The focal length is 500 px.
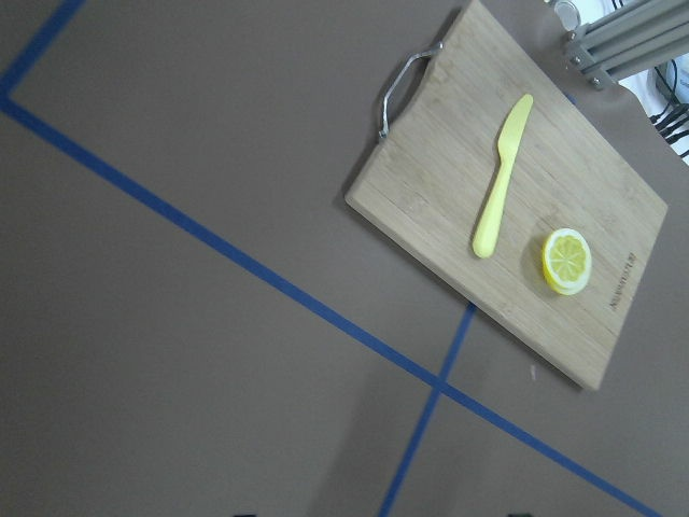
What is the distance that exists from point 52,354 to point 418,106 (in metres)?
0.35

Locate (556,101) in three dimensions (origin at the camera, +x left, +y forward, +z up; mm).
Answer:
(-212, 503, 160)

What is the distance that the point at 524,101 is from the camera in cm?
48.9

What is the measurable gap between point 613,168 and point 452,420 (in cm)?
30.4

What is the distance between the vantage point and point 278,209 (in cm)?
40.5

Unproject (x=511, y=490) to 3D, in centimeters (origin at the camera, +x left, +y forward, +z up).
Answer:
(-14.0, 41.9, -19.2)

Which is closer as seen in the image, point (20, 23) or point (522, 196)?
point (20, 23)

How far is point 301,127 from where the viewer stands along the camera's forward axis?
1.398ft

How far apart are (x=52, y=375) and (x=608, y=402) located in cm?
46.5

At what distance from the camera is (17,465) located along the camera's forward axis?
316mm

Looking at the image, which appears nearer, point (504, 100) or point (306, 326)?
point (306, 326)

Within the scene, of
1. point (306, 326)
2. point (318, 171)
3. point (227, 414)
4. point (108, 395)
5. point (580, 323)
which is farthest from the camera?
point (580, 323)

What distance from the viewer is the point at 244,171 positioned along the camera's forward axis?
402 mm

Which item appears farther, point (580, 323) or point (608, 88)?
point (608, 88)

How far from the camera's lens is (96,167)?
0.37m

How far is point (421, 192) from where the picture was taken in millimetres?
434

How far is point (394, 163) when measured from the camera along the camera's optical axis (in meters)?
0.43

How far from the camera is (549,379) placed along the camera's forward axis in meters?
0.45

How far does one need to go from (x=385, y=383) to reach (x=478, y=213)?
171 mm

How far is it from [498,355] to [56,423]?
0.34 m

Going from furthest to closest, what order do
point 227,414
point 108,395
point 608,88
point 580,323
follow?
point 608,88 > point 580,323 > point 227,414 > point 108,395

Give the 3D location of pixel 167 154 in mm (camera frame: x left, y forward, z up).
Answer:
(136, 385, 82)

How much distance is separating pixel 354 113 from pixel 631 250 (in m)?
0.30
